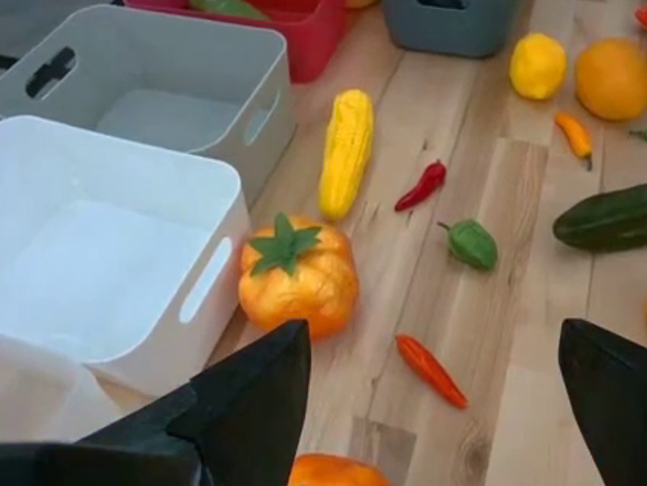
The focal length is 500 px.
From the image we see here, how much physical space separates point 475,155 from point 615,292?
0.519 ft

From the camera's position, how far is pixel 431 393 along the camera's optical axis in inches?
11.74

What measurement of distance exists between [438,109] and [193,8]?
0.281 m

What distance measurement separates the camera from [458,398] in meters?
0.288

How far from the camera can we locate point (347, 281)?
11.73 inches

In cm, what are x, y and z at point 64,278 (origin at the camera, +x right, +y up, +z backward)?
(-18.6, -2.7, -38.6)

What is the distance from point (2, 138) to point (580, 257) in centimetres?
41.3

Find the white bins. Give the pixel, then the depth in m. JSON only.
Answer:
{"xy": [66, 269], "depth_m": 0.390}

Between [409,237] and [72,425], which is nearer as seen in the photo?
[72,425]

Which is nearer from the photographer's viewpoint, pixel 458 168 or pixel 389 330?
pixel 389 330

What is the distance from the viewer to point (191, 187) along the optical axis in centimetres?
35.1

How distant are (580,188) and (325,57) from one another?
0.269 m

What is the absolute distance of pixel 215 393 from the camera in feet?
0.243

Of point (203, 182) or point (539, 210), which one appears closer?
point (203, 182)

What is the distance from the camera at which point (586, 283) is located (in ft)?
1.062

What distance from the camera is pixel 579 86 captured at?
1.338 feet

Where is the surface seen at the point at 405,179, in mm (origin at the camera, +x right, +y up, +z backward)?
(67, 52, -401)

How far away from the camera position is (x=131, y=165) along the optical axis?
0.360 m
